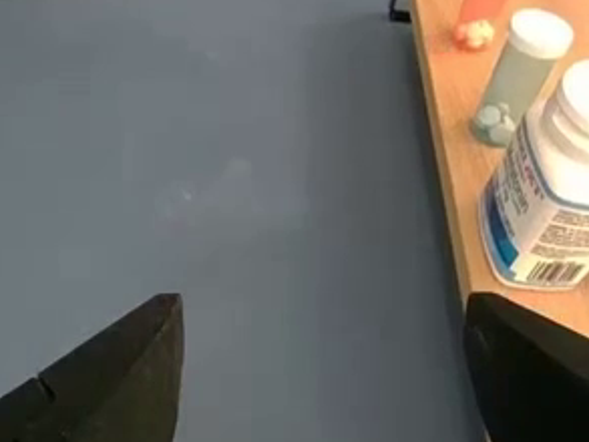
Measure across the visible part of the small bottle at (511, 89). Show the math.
Real size ≈ 6.3 cm
Endpoints: (486, 140), (550, 13)
Apparent size = √((550 - 486)² + (140 - 13)²) = 142 px
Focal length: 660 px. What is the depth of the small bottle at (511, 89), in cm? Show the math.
Distance from the camera = focal length × real size / apparent size = 660 × 6.3 / 142 = 29.3 cm
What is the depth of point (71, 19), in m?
0.416
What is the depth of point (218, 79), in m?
0.393
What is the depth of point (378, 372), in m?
0.283
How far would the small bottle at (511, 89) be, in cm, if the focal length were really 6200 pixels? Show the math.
Distance from the camera = focal length × real size / apparent size = 6200 × 6.3 / 142 = 275.1 cm
